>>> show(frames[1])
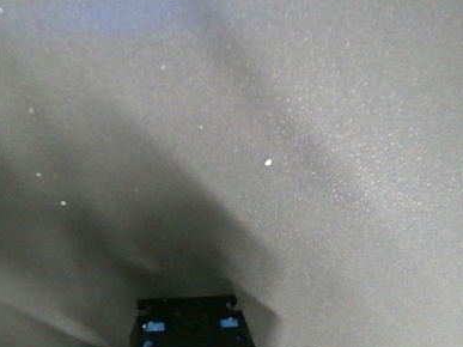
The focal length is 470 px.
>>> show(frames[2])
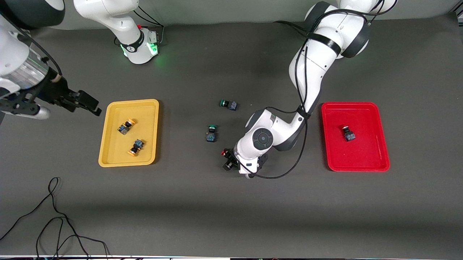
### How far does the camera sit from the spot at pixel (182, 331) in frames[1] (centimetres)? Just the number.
12.7

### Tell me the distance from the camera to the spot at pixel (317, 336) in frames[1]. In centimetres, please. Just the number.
16.0

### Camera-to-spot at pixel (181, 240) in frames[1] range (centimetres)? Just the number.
13.7

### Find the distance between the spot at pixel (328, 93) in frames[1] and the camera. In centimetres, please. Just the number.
13.1

